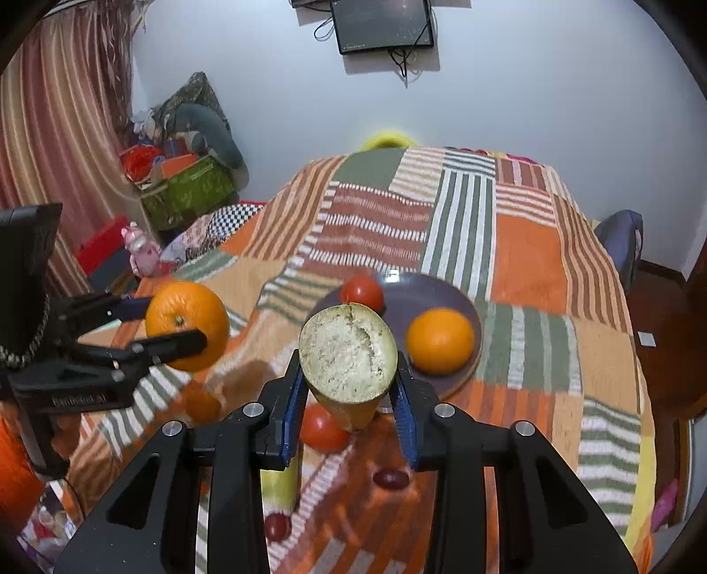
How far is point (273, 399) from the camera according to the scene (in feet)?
0.265

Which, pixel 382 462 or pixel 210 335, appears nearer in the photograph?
pixel 210 335

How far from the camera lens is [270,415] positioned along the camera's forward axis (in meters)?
0.074

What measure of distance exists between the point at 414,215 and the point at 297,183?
0.238m

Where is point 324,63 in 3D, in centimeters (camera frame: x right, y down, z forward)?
(-9.2, -103.8, 90.8)

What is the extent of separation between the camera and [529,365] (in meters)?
0.223

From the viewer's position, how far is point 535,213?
0.372 metres

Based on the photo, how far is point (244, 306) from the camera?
15.02 inches

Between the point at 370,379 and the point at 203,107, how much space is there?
1.676 m

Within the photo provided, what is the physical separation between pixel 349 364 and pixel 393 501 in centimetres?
15.7

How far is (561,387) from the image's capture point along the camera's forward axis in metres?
0.192

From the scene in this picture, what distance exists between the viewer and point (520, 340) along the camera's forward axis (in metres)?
0.247

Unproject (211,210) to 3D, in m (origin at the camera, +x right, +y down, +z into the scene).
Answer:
(-0.773, -0.477, 1.401)

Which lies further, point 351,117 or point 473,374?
point 351,117

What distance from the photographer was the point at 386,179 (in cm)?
46.7

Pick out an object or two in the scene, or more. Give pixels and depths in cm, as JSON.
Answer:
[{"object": "tomato", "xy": [325, 428], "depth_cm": 19.4}]

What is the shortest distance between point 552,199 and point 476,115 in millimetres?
780

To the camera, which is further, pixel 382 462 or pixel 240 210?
pixel 240 210
